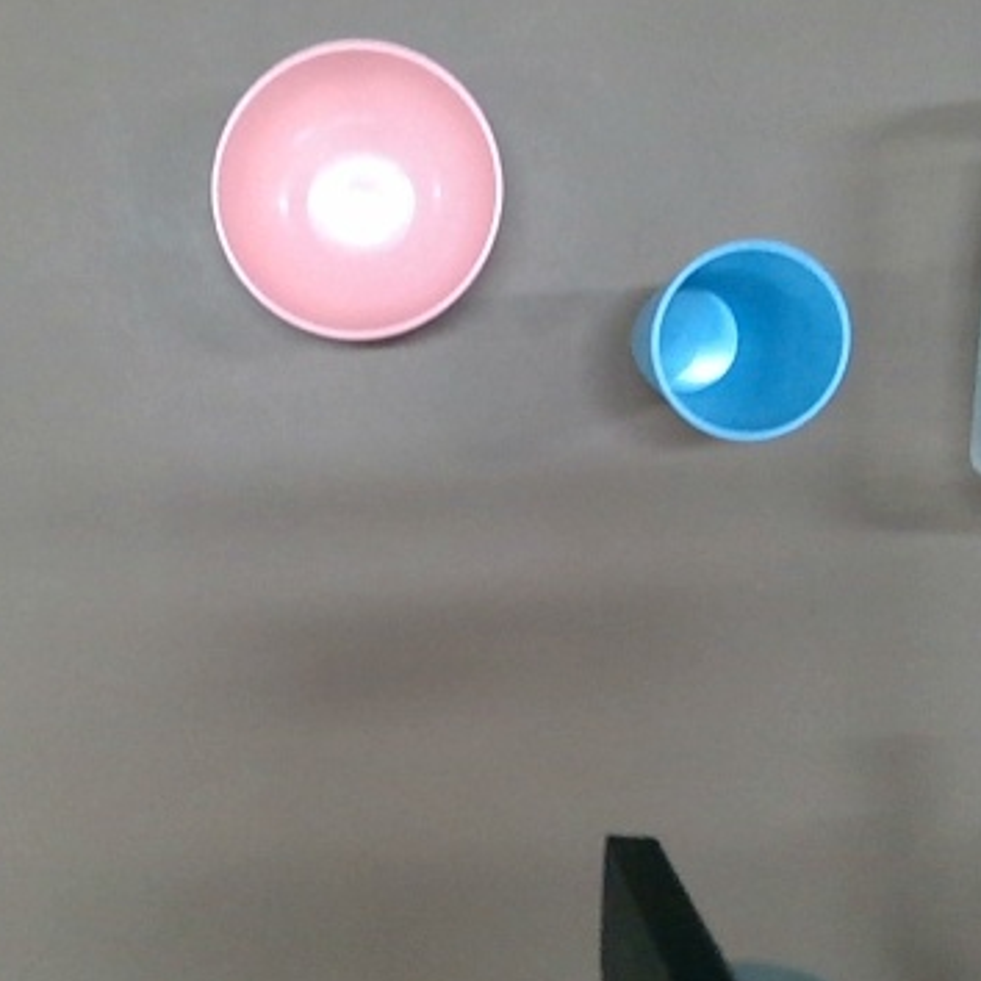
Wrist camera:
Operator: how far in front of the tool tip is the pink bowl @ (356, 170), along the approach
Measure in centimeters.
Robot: 39.2 cm
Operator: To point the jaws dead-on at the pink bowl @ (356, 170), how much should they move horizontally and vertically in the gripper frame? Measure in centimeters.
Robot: 0.9 cm to the right, 16.3 cm up
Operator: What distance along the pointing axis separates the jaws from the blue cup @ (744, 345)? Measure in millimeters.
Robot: 389 mm
